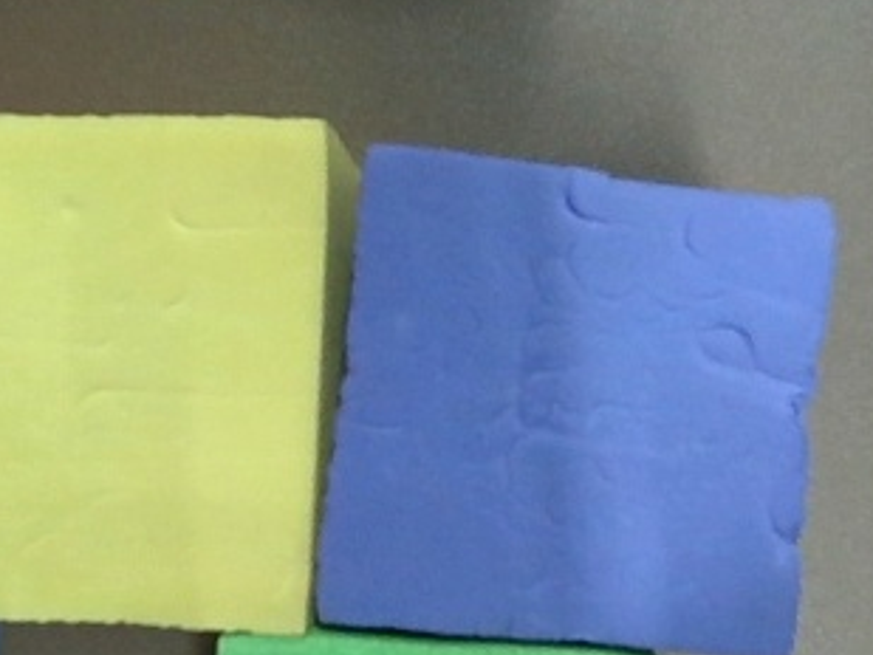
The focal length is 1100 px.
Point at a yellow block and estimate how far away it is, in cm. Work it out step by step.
Location: (91, 348)
Edge pixels: (81, 619), (98, 120)
Apparent size = sqrt((98 - 81)^2 + (619 - 120)^2) = 499 px
Real size ≈ 6.0 cm
Depth = focal length * real size / apparent size = 1100 * 6.0 / 499 = 13.2 cm
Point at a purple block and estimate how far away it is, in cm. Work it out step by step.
Location: (574, 447)
Edge pixels: (552, 638), (601, 175)
Apparent size = sqrt((601 - 552)^2 + (638 - 175)^2) = 466 px
Real size ≈ 5.6 cm
Depth = focal length * real size / apparent size = 1100 * 5.6 / 466 = 13.2 cm
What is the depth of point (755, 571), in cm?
13.3
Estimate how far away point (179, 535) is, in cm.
13.1
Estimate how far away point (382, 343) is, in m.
0.13
